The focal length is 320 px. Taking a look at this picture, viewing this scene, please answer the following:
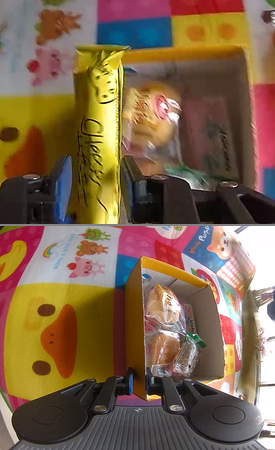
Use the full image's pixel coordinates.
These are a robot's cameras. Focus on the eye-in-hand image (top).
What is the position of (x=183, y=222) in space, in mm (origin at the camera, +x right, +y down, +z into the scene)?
(12, 27, 75)

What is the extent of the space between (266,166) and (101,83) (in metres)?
0.274

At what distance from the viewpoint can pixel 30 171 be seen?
37.1 cm

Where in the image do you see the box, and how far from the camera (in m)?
(184, 52), 0.304 m

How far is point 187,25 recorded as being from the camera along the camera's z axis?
0.389 m

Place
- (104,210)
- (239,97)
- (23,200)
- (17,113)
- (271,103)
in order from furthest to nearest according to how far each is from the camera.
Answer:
(17,113)
(271,103)
(239,97)
(104,210)
(23,200)

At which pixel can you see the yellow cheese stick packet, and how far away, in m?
(97, 141), 0.125 m

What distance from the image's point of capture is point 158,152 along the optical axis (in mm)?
306

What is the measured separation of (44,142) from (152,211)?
0.304 metres

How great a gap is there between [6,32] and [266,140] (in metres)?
0.389

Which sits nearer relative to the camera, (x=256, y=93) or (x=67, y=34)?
(x=256, y=93)

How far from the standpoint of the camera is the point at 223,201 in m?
0.087

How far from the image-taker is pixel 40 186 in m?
0.099

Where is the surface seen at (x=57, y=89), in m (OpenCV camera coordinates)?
(-0.102, -0.029, 0.395)

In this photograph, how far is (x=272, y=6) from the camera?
37.3cm

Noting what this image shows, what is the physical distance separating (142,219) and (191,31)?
1.061 ft

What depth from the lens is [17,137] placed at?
15.17 inches

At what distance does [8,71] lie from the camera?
16.30 inches

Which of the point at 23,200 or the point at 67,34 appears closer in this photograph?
the point at 23,200
